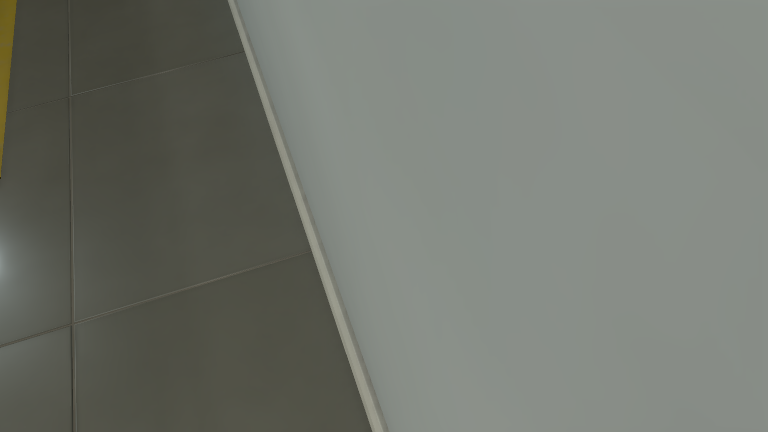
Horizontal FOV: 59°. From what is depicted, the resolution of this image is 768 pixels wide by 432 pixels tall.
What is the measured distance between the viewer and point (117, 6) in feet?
5.443

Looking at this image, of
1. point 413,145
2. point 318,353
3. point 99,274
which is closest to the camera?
point 413,145

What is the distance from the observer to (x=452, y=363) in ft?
0.874

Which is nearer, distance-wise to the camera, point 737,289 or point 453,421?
point 737,289

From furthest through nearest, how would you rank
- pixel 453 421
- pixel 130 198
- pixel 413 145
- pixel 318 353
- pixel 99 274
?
pixel 130 198
pixel 99 274
pixel 318 353
pixel 453 421
pixel 413 145

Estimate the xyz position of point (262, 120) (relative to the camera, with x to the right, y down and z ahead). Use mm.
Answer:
(-236, -185, 1314)

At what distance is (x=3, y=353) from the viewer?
1.002 m

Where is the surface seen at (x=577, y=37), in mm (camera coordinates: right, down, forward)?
(28, -26, 97)

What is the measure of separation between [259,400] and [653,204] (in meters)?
0.885

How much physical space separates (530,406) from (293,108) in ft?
1.912

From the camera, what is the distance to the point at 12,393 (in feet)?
3.135

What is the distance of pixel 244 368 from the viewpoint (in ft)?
3.115

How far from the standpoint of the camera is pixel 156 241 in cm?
112.7

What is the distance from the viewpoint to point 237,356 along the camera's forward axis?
96.4cm

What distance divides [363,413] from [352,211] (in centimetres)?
50.6

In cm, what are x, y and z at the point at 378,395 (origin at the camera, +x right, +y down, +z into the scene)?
(-0.6, 20.2, 76.1)

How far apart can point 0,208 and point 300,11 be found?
40.69 inches

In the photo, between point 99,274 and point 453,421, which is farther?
point 99,274

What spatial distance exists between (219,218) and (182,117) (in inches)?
11.92

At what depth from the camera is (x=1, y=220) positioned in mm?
1193

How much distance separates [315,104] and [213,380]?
582 millimetres

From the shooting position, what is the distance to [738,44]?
6.7 centimetres

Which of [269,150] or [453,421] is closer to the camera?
[453,421]
